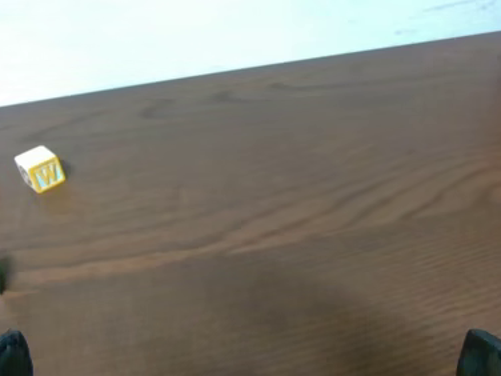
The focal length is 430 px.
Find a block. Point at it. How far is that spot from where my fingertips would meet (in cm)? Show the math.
Where the fingertips would meet: pixel (236, 370), depth ≈ 9.5 cm
Block: pixel (37, 162), depth ≈ 40.2 cm
Ahead = object depth - fingertip depth = 40.2 - 9.5 = 30.7 cm
Right of the fingertips ≈ -18.6 cm
Down from the fingertips ≈ -8.1 cm
Distance = √(ahead² + right² + down²) = √(30.7² + (-18.6)² + (-8.1)²) = 36.8 cm
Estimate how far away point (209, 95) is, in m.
0.547
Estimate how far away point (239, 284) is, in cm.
30.8
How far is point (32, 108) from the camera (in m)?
0.556
